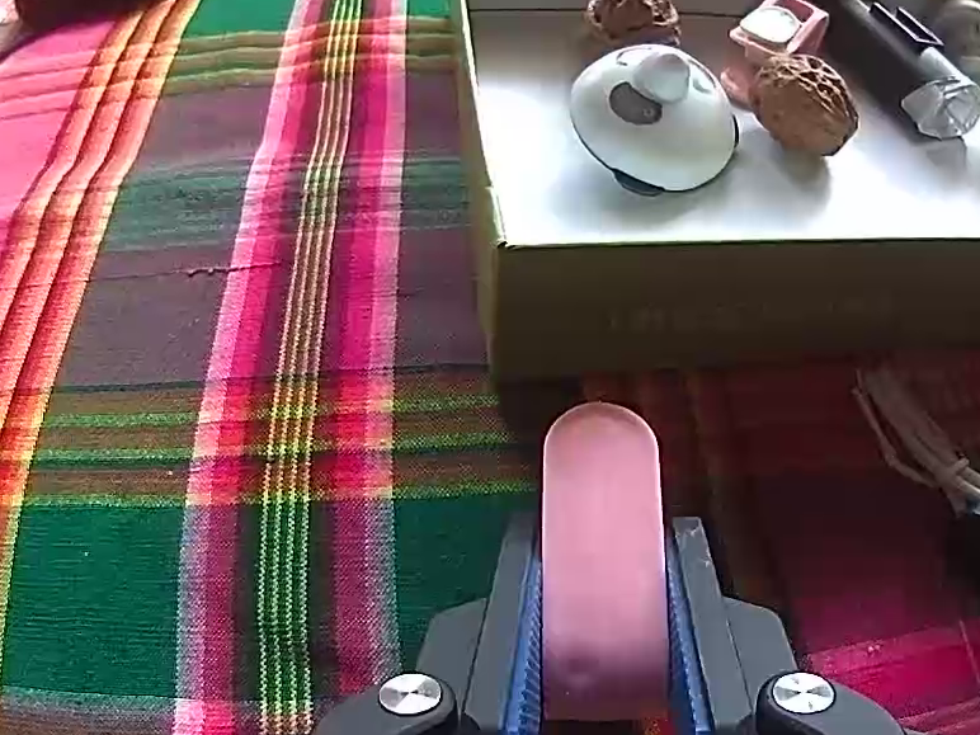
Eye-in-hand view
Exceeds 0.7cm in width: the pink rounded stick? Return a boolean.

true

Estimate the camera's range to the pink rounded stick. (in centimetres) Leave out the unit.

11.4

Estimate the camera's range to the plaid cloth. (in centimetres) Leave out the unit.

13.1

